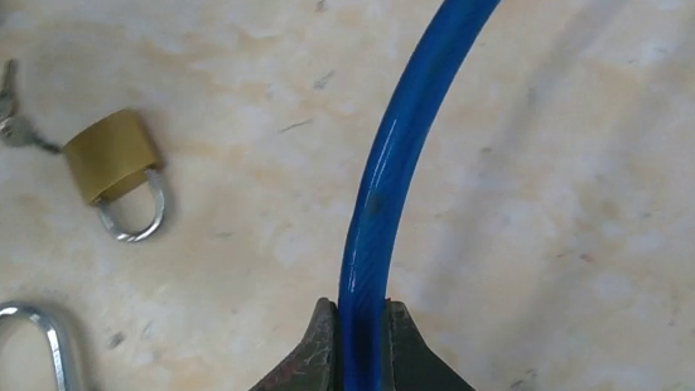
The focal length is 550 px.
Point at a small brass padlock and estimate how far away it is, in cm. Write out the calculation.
Pixel: (110, 154)
Endpoints: (95, 124), (150, 234)
Size in pixels = √((150 - 95)² + (234 - 124)²) = 123 px
True size ≈ 5.6 cm
Distance = focal length · true size / size in pixels = 550 · 5.6 / 123 = 25.0 cm
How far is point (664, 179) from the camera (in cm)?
21.6
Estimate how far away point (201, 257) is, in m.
0.236
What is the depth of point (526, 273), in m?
0.216
